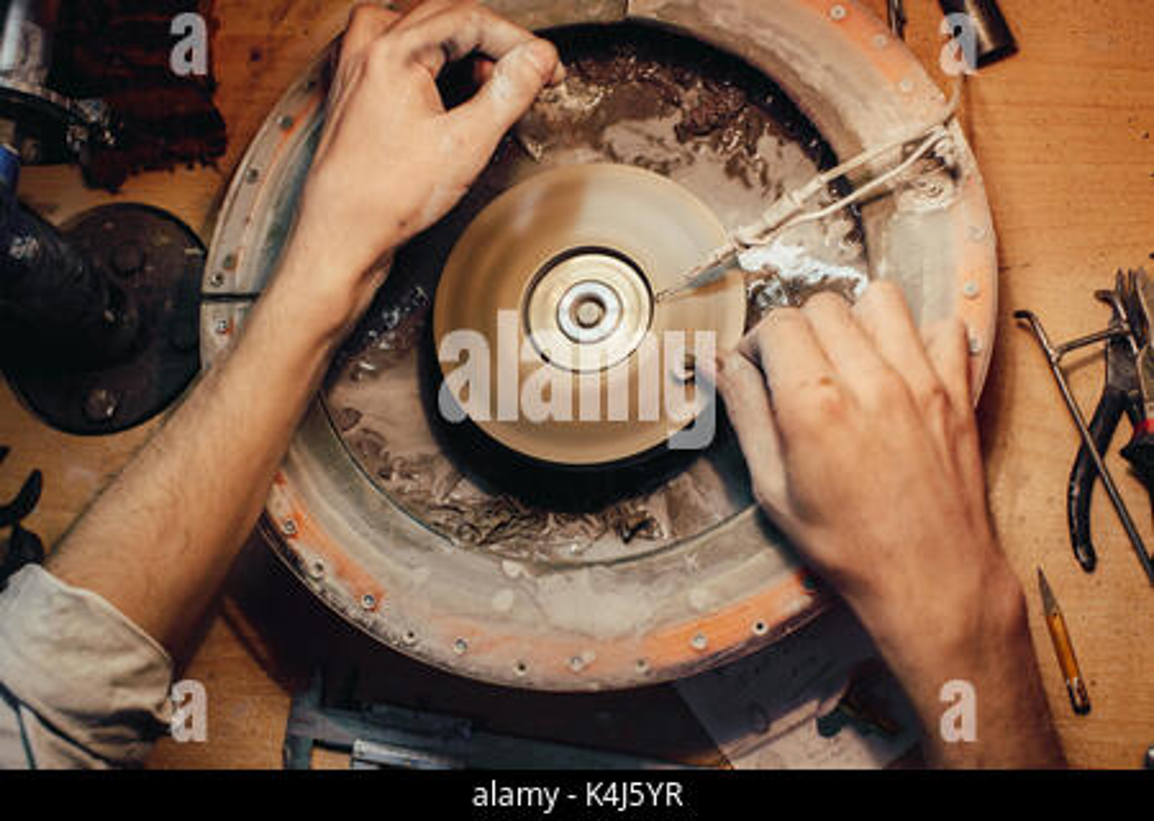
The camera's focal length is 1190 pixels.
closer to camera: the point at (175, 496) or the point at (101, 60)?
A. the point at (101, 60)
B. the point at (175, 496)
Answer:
B.
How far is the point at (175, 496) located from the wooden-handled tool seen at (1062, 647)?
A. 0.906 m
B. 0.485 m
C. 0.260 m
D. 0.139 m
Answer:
B.
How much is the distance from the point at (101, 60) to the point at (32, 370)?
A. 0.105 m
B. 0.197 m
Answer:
B.
